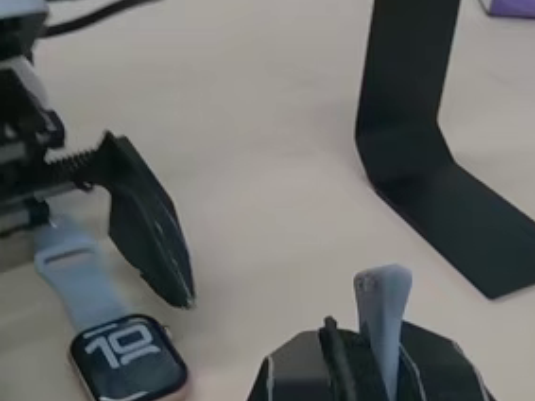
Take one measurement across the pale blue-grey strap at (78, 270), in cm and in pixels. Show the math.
Physical span ≈ 2.3 cm
Edge pixels: (51, 285), (101, 259)
Span in pixels = √((101 - 51)² + (285 - 259)²) = 56 px
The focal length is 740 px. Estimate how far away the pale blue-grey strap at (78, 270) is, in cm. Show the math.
Distance from the camera = focal length · physical span / span in pixels = 740 · 2.3 / 56 = 30.4 cm
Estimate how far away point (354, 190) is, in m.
0.365
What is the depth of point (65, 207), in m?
0.335
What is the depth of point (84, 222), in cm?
32.6
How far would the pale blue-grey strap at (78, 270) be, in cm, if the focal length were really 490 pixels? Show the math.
Distance from the camera = focal length · physical span / span in pixels = 490 · 2.3 / 56 = 20.1 cm
